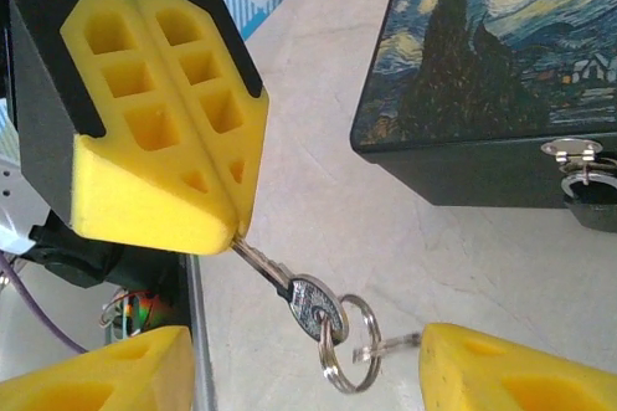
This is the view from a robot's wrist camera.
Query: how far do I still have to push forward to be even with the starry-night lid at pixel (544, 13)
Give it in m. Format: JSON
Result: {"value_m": 0.173}
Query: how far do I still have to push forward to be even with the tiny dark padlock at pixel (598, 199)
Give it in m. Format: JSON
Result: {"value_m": 0.126}
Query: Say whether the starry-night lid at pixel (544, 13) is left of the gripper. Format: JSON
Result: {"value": false}
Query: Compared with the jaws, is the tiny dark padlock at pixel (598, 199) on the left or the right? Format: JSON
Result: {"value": "right"}
